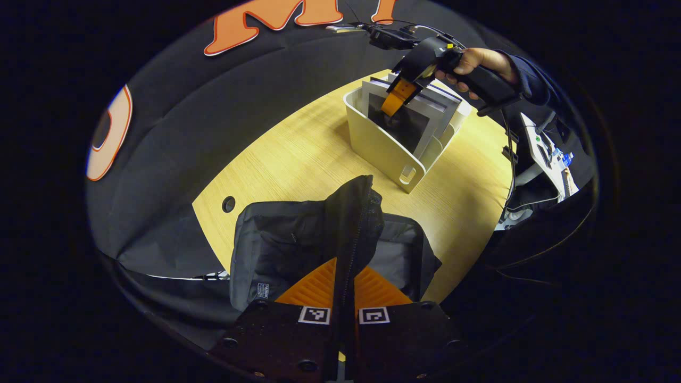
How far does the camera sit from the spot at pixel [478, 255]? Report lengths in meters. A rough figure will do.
Looks like 0.33 meters.
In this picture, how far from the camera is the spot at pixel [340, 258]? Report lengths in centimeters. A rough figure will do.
Around 12 centimeters.
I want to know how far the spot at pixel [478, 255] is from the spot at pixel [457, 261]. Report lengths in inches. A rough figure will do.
That's roughly 3 inches.
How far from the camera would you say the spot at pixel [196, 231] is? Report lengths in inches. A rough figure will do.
It's 21 inches away.
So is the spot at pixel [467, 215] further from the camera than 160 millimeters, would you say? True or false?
True.
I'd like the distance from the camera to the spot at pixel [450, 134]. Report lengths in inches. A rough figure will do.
Estimated at 13 inches.
